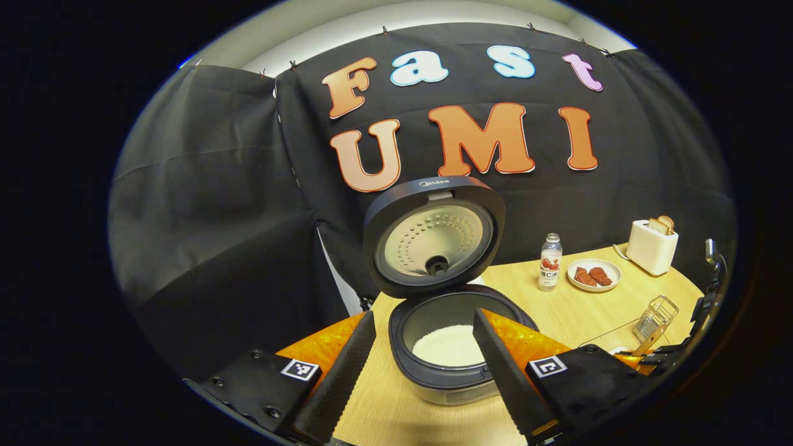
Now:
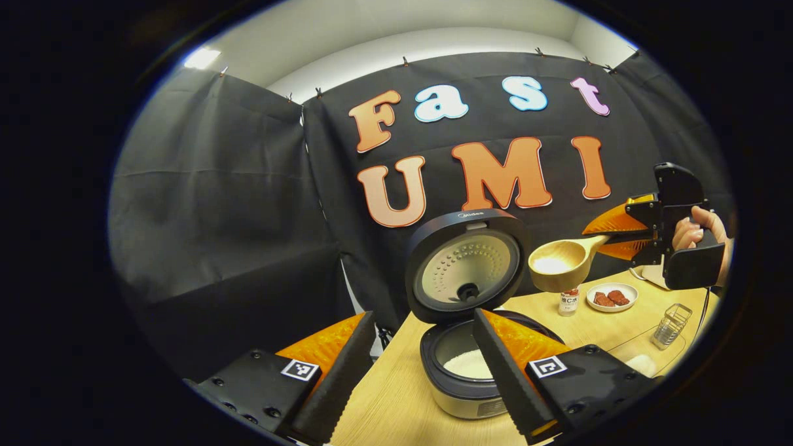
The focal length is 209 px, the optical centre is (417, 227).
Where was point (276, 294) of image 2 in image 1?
[254, 271]
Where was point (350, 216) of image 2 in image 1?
[325, 182]
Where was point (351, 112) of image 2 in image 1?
[324, 80]
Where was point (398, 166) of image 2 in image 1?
[371, 129]
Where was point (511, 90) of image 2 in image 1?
[496, 58]
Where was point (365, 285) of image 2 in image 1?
[343, 254]
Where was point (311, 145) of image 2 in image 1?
[283, 115]
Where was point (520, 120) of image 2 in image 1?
[504, 86]
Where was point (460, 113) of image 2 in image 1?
[439, 77]
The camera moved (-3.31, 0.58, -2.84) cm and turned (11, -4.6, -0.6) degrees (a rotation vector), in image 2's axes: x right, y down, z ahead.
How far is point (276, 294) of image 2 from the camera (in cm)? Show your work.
Match in image 1: (254, 271)
Lens distortion: too large to triangulate
Estimated depth ~ 60.7 cm
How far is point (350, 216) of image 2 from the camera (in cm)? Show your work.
Match in image 1: (325, 182)
Lens distortion: too large to triangulate
Estimated depth ~ 99.1 cm
